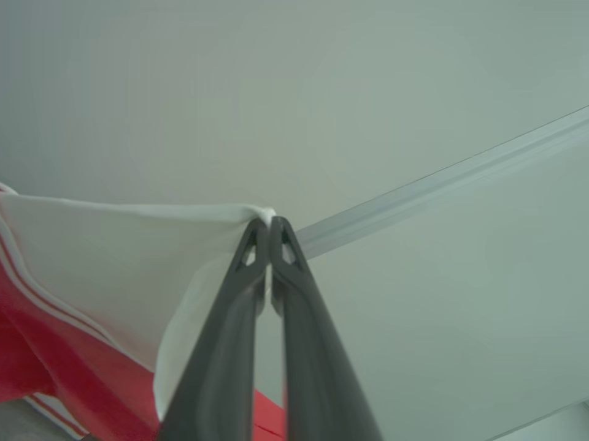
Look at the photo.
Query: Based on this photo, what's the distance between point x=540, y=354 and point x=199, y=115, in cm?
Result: The estimated distance from point x=199, y=115 to point x=540, y=354 is 110.0 centimeters.
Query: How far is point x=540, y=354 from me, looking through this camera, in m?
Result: The distance from the camera to point x=540, y=354 is 0.908 meters.
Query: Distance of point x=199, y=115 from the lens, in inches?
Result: Relative to the camera, point x=199, y=115 sits at a depth of 16.4 inches.
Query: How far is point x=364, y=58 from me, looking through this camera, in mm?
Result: Point x=364, y=58 appears at a camera distance of 422 millimeters.
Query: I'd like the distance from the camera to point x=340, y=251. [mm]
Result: Point x=340, y=251 has a depth from the camera of 577 millimeters.
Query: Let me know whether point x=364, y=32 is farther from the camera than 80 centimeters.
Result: no
